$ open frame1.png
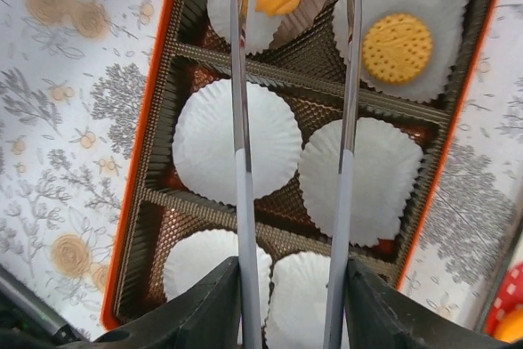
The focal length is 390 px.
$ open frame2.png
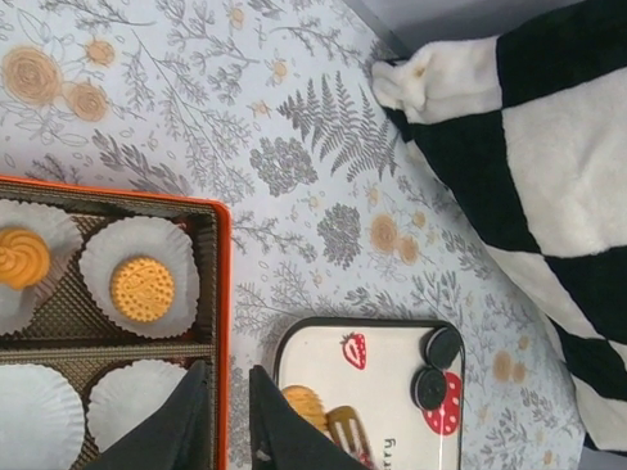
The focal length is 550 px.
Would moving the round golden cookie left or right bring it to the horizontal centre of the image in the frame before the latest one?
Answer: left
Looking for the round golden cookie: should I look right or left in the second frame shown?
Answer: left
